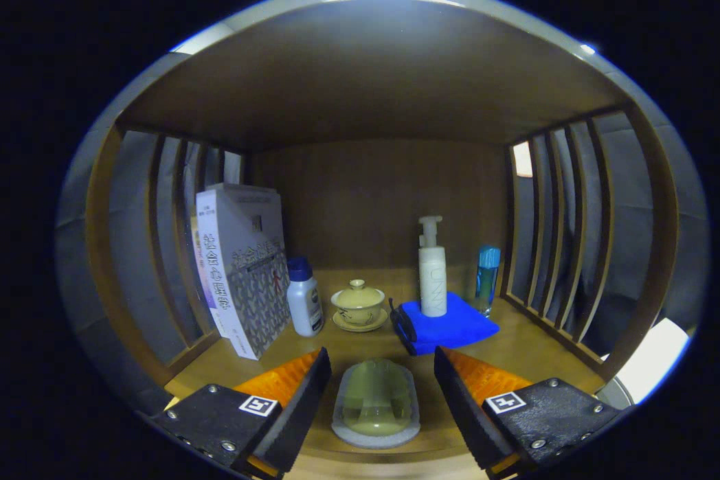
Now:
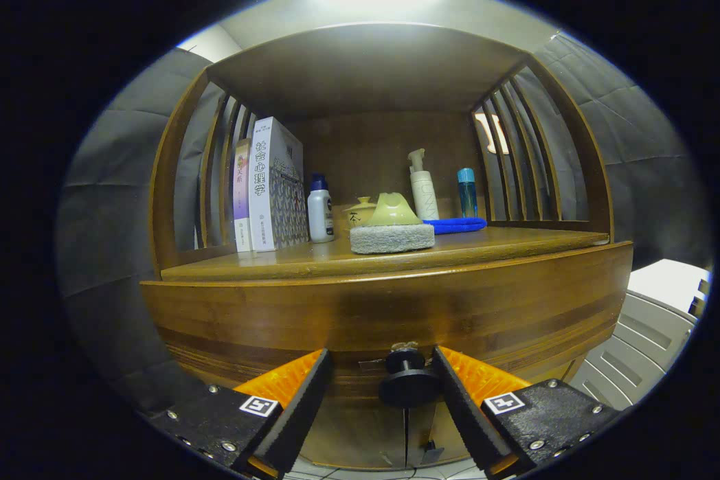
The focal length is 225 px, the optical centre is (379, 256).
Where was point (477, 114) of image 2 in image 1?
[518, 150]
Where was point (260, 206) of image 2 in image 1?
[228, 321]
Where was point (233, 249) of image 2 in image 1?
[219, 339]
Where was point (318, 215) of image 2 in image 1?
[301, 312]
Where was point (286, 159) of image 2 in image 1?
[252, 240]
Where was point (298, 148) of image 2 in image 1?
[272, 205]
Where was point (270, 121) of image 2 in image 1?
[213, 197]
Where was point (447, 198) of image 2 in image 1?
[461, 265]
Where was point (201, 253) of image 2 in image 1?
[188, 357]
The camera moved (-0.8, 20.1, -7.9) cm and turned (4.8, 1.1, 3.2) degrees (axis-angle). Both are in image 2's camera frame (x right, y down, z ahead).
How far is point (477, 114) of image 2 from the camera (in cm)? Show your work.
Match in image 1: (518, 150)
Lens distortion: too large to triangulate
Depth ≈ 41.8 cm
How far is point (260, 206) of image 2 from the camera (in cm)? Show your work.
Match in image 1: (228, 321)
Lens distortion: too large to triangulate
Depth ≈ 28.5 cm
